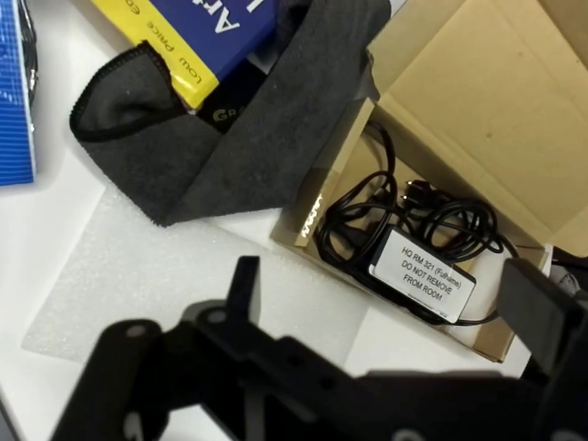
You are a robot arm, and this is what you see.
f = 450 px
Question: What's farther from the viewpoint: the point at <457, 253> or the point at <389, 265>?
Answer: The more distant is the point at <457, 253>.

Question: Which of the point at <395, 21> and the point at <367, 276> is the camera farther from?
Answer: I'd go with the point at <367, 276>.

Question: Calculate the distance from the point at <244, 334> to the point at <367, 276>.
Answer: I get 26.1 centimetres.

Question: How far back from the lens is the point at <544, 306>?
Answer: Around 13.1 centimetres.

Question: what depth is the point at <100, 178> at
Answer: Close to 29.0 centimetres.

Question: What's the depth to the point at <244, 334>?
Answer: It's 10.7 centimetres away.

